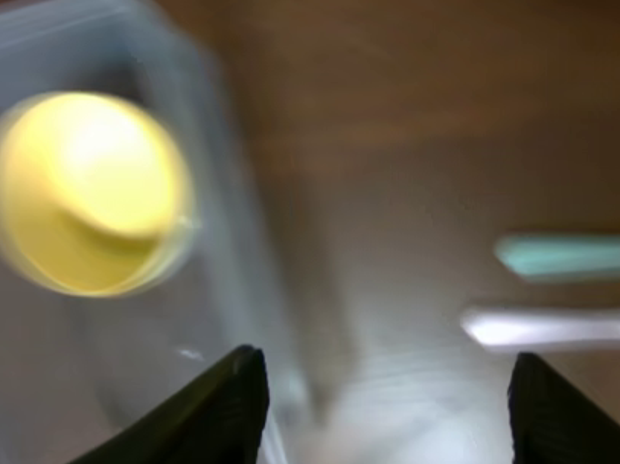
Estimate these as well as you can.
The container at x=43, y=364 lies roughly 0.39 m from the fingertips.
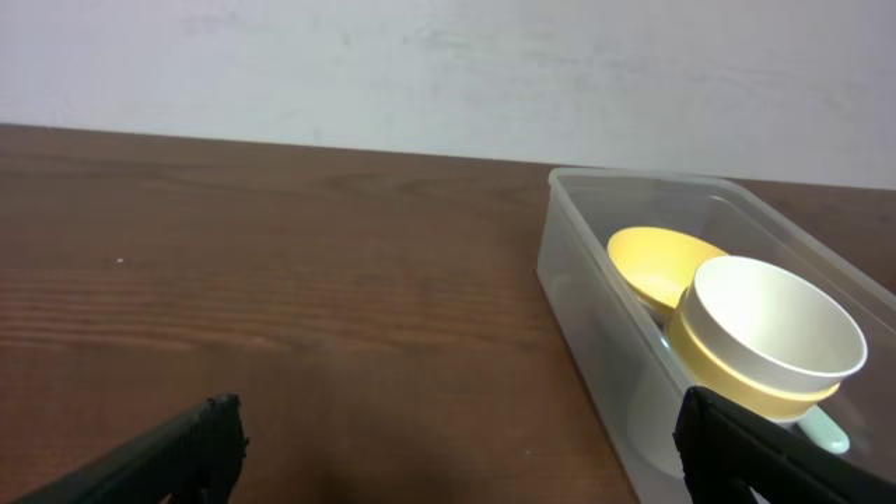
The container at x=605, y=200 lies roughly 0.34 m from the fingertips.
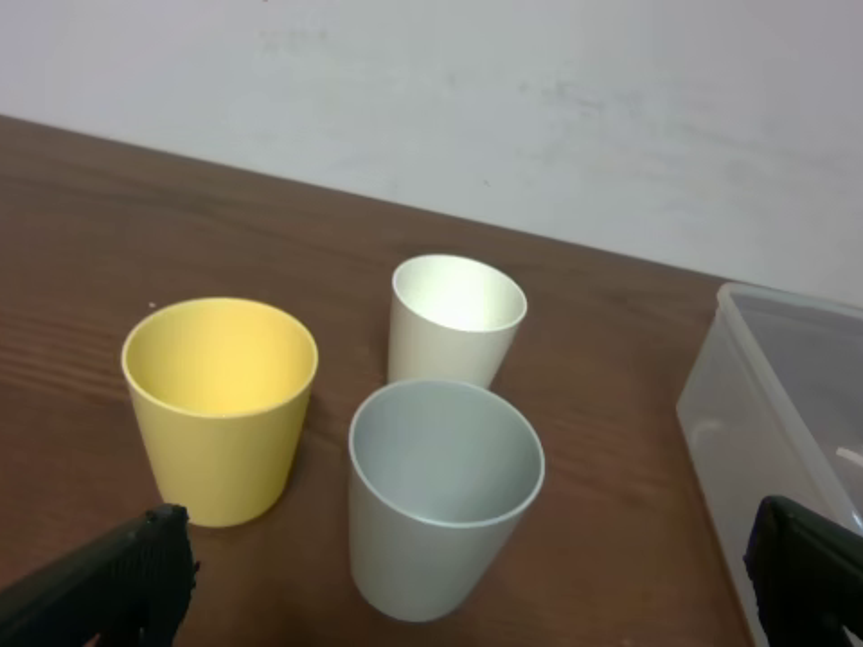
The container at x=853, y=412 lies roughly 0.42 m from the fingertips.
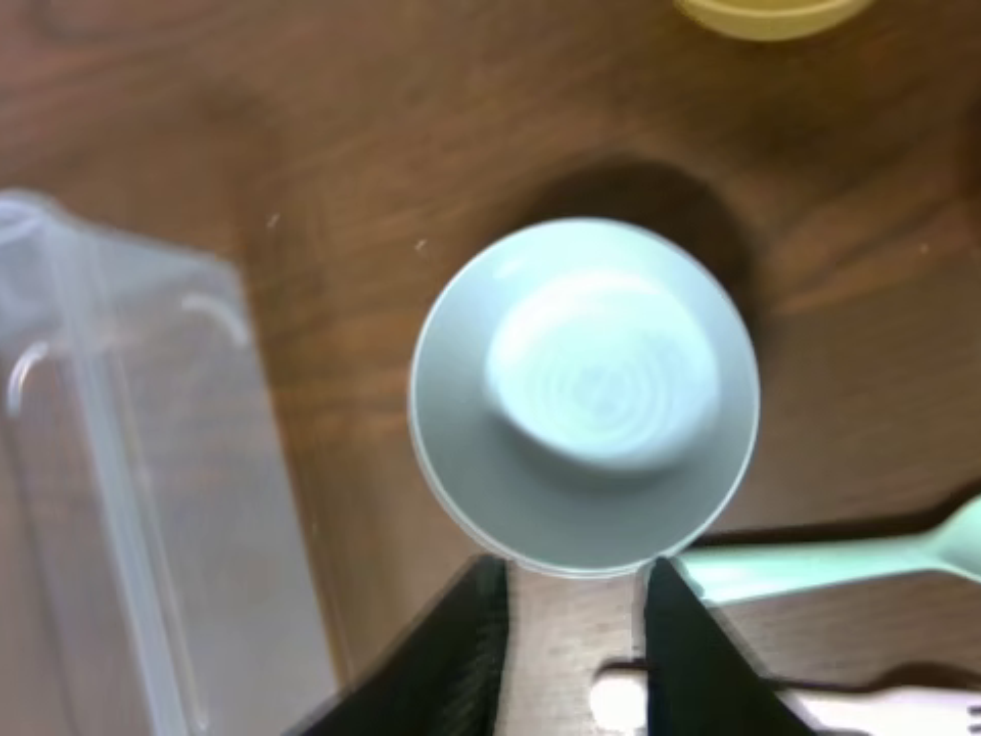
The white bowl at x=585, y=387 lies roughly 0.18 m from the fingertips.
